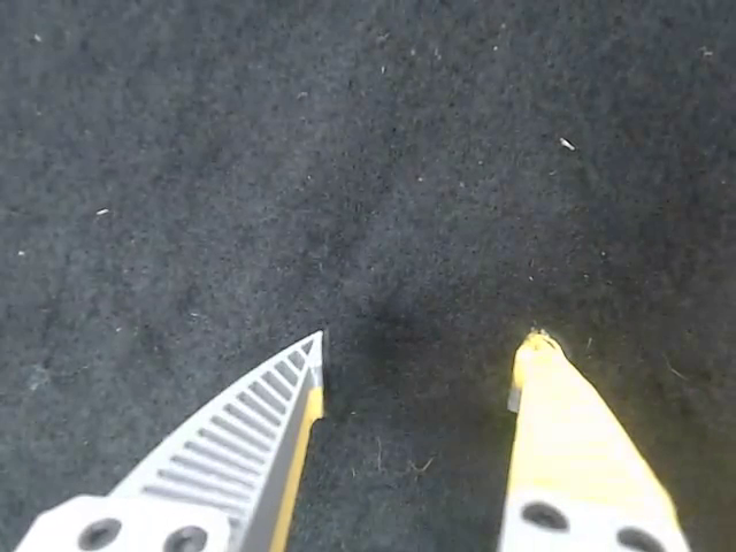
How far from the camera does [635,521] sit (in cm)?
7.2

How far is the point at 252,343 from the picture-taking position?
0.458 ft

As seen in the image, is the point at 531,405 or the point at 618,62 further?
the point at 618,62

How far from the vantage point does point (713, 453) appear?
142 mm

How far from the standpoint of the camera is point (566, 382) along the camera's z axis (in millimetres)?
109

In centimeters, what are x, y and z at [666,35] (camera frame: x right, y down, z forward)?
(7.8, -5.9, 13.1)

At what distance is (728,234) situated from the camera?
13.6cm

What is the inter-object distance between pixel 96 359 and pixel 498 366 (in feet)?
0.353

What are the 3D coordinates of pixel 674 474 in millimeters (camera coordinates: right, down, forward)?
(87, 56, 143)

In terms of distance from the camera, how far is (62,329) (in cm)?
14.0

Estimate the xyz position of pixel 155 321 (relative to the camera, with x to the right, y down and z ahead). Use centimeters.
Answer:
(-5.3, 1.4, 13.9)

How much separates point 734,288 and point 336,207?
0.349 feet

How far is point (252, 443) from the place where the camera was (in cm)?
9.1

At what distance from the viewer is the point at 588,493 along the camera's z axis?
78 millimetres

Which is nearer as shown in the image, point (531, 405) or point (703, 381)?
point (531, 405)

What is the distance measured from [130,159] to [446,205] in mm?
82

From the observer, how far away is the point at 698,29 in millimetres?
131

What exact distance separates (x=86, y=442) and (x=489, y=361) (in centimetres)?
11.1

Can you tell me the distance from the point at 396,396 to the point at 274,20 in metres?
0.102

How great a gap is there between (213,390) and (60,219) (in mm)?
60

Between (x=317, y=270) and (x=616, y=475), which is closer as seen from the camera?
(x=616, y=475)
